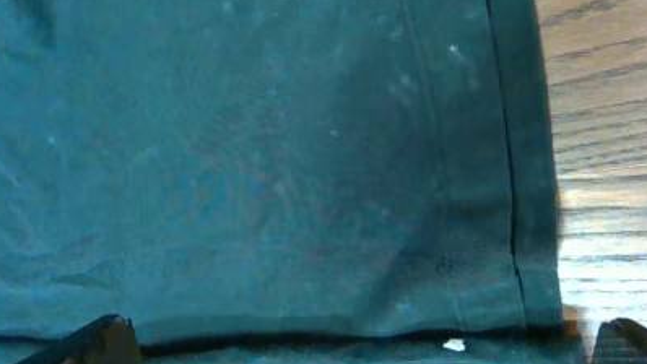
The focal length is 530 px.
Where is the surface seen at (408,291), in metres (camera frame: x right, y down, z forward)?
(0.032, 0.040, 0.195)

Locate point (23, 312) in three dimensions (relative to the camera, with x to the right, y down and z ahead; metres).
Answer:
(-0.151, 0.066, 0.281)

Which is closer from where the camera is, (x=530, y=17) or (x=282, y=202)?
(x=530, y=17)

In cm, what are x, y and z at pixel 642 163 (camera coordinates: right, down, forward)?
(9.3, -0.5, 14.5)

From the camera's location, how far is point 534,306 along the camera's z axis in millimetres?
180

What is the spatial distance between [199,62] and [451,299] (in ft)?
0.397

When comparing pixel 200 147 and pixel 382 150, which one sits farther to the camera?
pixel 200 147

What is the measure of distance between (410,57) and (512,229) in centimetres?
6.6

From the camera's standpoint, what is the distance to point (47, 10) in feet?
0.614

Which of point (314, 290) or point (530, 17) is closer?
point (530, 17)

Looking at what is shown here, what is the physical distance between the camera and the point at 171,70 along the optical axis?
18.4 cm

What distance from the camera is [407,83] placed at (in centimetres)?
15.8

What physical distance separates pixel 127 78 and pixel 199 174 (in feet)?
0.140

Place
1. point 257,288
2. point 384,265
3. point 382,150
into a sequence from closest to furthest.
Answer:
point 382,150, point 384,265, point 257,288

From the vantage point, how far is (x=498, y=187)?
164mm

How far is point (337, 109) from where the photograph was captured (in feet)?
0.558

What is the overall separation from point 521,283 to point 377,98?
0.264 ft

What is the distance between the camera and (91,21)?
18.5 cm

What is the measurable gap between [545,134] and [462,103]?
0.085 feet

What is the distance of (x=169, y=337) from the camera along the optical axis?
252 mm

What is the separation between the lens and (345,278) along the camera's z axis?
0.202 metres

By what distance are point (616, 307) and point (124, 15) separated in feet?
0.629

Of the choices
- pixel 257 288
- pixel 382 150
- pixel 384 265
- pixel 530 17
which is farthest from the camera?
pixel 257 288
